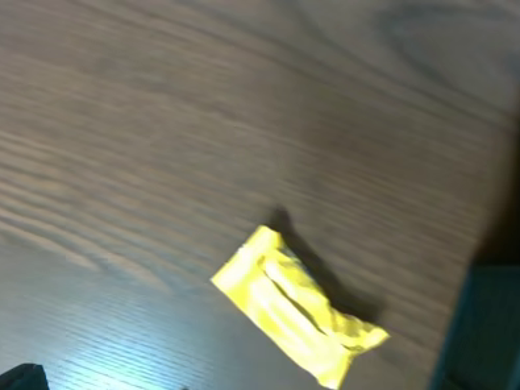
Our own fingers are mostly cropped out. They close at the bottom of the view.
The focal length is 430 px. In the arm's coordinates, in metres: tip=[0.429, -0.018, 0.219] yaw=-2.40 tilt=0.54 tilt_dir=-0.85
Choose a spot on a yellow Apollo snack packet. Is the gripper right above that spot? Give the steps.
Yellow Apollo snack packet: pixel (262, 278)
Going straight down, the gripper lands at: (231, 307)
Offset right in the picture ≈ 0.021 m
Offset up in the picture ≈ 0.023 m
Picture right, in the arm's axes = (cos(yaw), sin(yaw)) = (cos(-2.40), sin(-2.40)) = (-0.737, -0.675)
Picture up, in the arm's axes = (-sin(yaw), cos(yaw)) = (0.675, -0.737)
Move = offset right · picture right + offset up · picture up = 0.021 · (-0.737, -0.675) + 0.023 · (0.675, -0.737) = (0.000, -0.031) m
Target = tip + move = (0.429, -0.018) + (0.000, -0.031) = (0.429, -0.049) m
Length of the move = √(0.000² + (-0.031)²) = 0.031 m
Lined up (within 0.02 m)? 0.031 ≥ 0.02, so no
